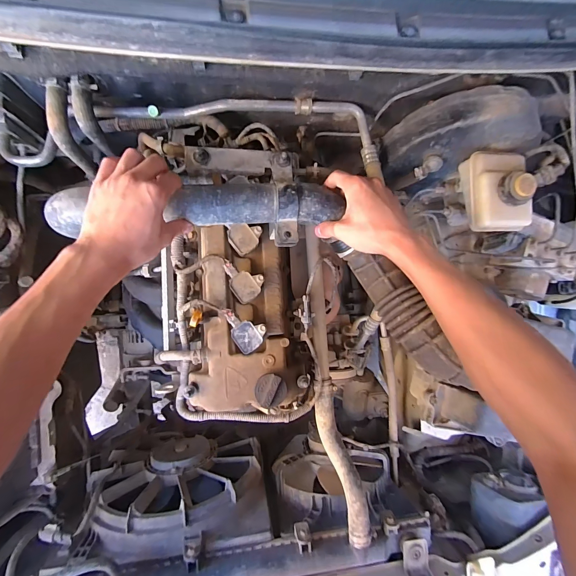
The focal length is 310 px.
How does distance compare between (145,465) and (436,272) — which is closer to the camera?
(436,272)

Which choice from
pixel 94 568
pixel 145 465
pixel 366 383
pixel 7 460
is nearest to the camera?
pixel 7 460

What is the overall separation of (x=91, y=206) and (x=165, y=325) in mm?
259

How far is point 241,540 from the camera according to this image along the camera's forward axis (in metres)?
0.50

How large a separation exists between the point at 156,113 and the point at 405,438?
893 millimetres

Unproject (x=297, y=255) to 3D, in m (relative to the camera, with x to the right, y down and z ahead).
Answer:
(0.020, -0.068, 0.640)

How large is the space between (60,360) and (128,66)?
0.38 m

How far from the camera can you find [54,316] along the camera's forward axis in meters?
0.27

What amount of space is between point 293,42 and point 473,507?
849mm

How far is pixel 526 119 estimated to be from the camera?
45.8 centimetres

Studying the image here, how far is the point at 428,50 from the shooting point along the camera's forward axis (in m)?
0.32

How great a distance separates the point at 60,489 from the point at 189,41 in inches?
33.23

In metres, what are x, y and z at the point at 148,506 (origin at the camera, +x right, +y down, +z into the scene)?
(-0.245, 0.383, 0.537)

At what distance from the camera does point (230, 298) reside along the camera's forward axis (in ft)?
1.71

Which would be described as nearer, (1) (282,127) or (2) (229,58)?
(2) (229,58)

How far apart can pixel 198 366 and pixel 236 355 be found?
86 millimetres

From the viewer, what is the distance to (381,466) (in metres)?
0.66

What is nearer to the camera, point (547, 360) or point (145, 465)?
point (547, 360)

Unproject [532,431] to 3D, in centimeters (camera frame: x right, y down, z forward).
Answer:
(22.6, 13.2, 28.3)

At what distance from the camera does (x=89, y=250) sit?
0.31 metres

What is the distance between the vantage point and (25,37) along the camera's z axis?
271mm

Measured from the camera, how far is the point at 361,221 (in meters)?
0.39

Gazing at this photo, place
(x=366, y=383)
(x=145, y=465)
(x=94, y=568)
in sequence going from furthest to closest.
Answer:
1. (x=366, y=383)
2. (x=145, y=465)
3. (x=94, y=568)
